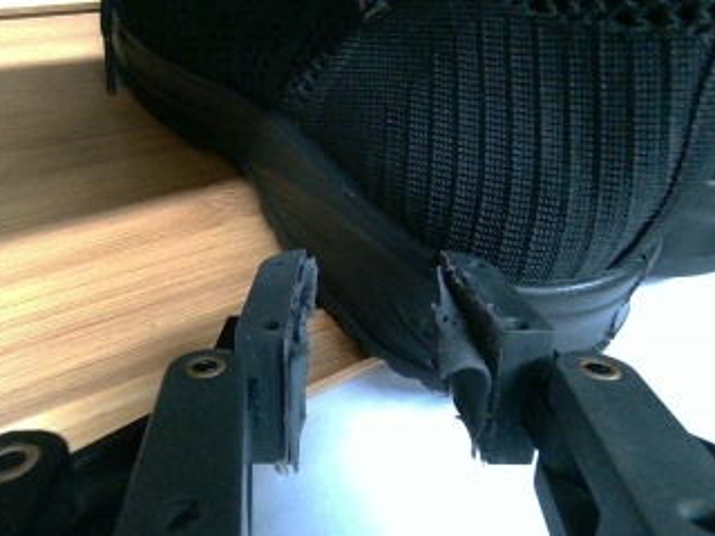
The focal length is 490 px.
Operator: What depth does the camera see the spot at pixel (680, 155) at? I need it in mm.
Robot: About 84mm
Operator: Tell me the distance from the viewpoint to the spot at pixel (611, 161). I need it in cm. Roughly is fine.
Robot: About 9cm
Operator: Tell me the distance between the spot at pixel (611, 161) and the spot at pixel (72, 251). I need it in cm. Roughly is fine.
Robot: About 14cm
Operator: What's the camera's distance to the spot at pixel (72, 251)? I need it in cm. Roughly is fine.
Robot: About 14cm
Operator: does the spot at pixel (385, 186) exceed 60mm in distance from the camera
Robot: Yep
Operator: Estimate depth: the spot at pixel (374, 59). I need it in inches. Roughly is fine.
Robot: About 4in
